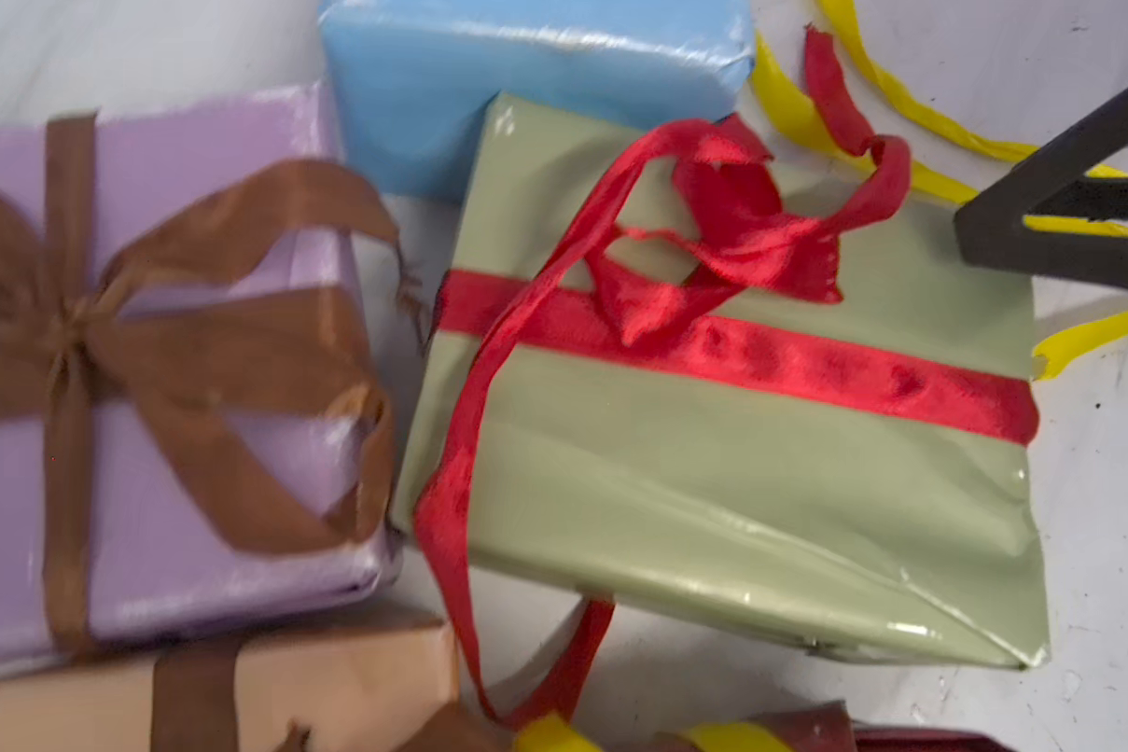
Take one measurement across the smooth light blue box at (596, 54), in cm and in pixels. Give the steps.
Real size ≈ 12.8 cm
Edge pixels: (327, 54), (753, 54)
Apparent size = 753 − 327 = 426 px
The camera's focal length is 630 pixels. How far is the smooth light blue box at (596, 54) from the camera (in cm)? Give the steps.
Depth = focal length × real size / apparent size = 630 × 12.8 / 426 = 18.9 cm
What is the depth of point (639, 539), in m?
0.16
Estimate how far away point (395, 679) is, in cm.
15.7
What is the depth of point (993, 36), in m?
0.29
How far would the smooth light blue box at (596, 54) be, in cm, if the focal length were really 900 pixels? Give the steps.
Depth = focal length × real size / apparent size = 900 × 12.8 / 426 = 27.0 cm
